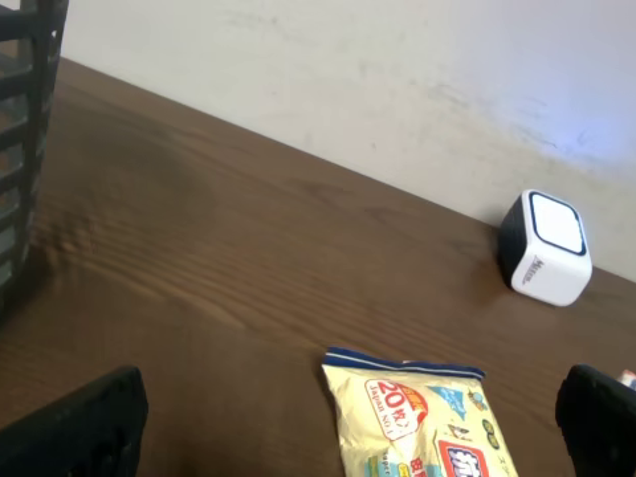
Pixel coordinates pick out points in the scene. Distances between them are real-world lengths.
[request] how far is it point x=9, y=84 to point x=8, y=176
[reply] 0.045 metres
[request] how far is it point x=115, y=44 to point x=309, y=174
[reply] 0.304 metres
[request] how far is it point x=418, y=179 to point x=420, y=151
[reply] 0.042 metres
